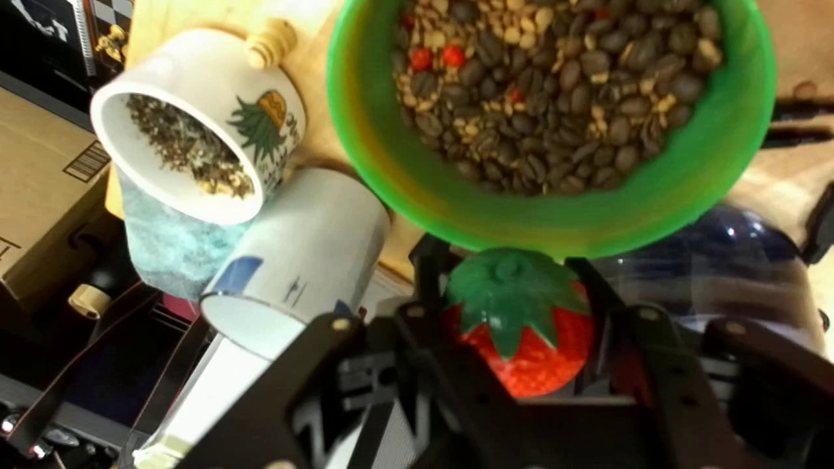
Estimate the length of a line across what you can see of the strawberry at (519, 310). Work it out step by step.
Physical span ≈ 4.5 cm
Edge pixels: (469, 258), (578, 371)
Span in the image = √((578 − 469)² + (371 − 258)²) = 157 px
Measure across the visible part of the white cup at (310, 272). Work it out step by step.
Physical span ≈ 6.7 cm
Edge pixels: (249, 228), (358, 306)
Span in the image = √((358 − 249)² + (306 − 228)²) = 134 px
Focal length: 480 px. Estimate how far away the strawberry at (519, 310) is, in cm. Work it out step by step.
Distance = focal length × physical span / span in the image = 480 × 4.5 / 157 = 13.8 cm
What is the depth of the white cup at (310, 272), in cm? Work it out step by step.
Distance = focal length × physical span / span in the image = 480 × 6.7 / 134 = 24.0 cm
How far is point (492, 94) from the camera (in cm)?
16.9
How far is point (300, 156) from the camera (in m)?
0.273
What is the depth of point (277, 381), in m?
0.095
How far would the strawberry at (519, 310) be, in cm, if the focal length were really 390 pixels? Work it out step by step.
Distance = focal length × physical span / span in the image = 390 × 4.5 / 157 = 11.2 cm
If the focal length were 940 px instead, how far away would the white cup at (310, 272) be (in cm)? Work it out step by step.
Distance = focal length × physical span / span in the image = 940 × 6.7 / 134 = 47.0 cm
